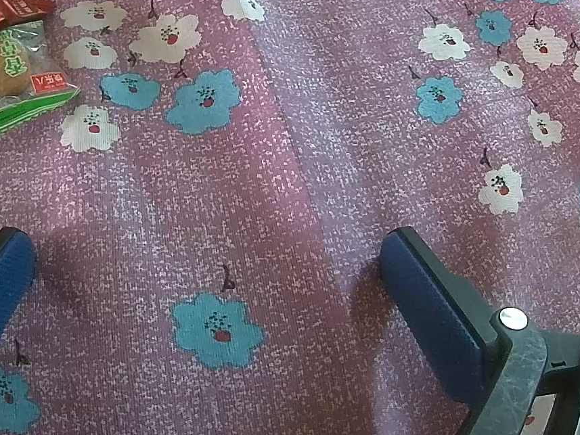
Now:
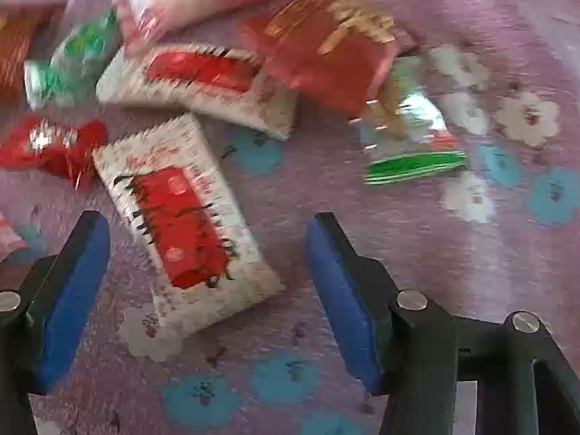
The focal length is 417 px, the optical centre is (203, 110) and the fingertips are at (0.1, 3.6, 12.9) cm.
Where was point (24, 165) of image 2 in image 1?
out of view
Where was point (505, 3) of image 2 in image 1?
out of view
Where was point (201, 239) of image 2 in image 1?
out of view
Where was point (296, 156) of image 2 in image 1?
out of view
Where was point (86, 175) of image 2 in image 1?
out of view
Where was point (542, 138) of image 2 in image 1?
[183, 51]
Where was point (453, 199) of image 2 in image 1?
[67, 134]
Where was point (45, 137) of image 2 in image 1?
out of view
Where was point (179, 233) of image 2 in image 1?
out of view
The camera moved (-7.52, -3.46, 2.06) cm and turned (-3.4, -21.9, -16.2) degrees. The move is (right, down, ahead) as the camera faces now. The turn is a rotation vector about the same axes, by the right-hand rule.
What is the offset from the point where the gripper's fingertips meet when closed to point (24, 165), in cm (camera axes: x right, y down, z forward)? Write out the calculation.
Same point in image 1: out of view, so can't triangulate
Depth by eye ≈ 14.7 cm
Right of the camera ≈ -6.8 cm
Down from the camera ≈ 2.1 cm
Offset = (right, down, depth) - fingertips = (-6.8, 2.1, 14.7) - (0.1, 3.6, 12.9) = (-6.9, -1.5, 1.8) cm
Between the fingers? no
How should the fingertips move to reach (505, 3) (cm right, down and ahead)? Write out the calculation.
Same point in image 1: out of view, so can't triangulate
Depth by eye ≈ 14.8 cm
Right of the camera ≈ 13.7 cm
Down from the camera ≈ -4.9 cm
Offset = (right, down, depth) - fingertips = (13.7, -4.9, 14.8) - (0.1, 3.6, 12.9) = (13.6, -8.5, 1.9) cm
Between the fingers? no
